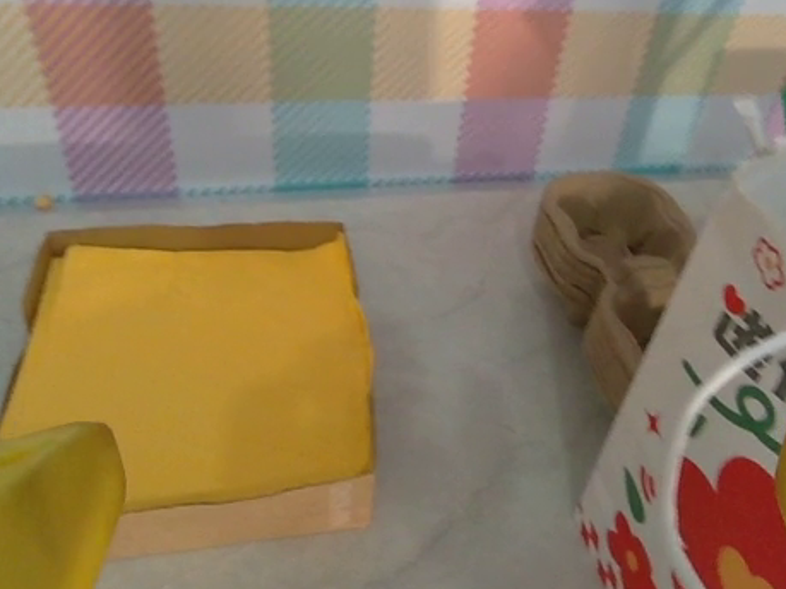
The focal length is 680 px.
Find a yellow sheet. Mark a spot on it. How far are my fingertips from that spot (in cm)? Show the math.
Where the fingertips would meet: at (448, 458), depth ≈ 9.3 cm
Yellow sheet: at (221, 360), depth ≈ 43.0 cm
Forward = object depth - fingertip depth = 43.0 - 9.3 = 33.7 cm
Right of the fingertips ≈ -14.2 cm
Down from the fingertips ≈ 6.5 cm
Total distance = sqrt(forward^2 + right^2 + down^2) = sqrt(33.7^2 + (-14.2)^2 + 6.5^2) = 37.1 cm
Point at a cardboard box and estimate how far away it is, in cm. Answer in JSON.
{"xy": [339, 505], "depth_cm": 36.4}
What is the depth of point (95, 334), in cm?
42.9
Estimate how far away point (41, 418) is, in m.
0.384
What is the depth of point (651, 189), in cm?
53.0
